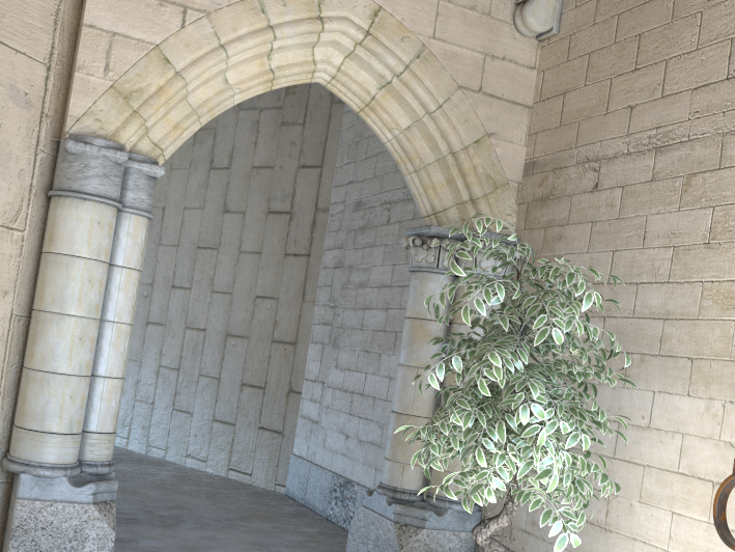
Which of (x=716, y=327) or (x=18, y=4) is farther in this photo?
(x=18, y=4)

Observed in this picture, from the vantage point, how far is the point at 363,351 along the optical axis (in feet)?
19.1

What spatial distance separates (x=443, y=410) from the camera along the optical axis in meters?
3.35

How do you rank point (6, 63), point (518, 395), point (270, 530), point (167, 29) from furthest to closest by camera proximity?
point (270, 530), point (167, 29), point (6, 63), point (518, 395)

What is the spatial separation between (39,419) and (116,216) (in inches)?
34.9

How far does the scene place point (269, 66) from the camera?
4.15 metres

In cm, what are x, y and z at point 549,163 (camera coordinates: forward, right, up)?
(431, 84, 52)

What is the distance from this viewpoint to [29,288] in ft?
12.1

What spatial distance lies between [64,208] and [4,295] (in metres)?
0.42

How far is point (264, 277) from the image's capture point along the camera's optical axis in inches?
279

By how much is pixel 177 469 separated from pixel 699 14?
16.6ft

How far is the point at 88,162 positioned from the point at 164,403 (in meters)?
4.27

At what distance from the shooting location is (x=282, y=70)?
4174 mm

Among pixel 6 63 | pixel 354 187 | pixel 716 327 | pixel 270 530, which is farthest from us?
pixel 354 187

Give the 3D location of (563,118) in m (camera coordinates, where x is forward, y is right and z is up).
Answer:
(4.28, 0.90, 0.72)

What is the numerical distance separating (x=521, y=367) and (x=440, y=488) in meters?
0.49

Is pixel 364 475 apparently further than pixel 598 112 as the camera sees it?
Yes

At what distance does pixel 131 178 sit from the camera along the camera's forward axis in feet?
12.5

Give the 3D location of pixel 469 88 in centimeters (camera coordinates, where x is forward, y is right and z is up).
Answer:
(440, 48, 88)

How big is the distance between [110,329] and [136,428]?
4188 mm

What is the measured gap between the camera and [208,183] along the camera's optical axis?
25.1 ft

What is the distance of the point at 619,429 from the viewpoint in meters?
3.56

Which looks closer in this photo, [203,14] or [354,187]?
[203,14]
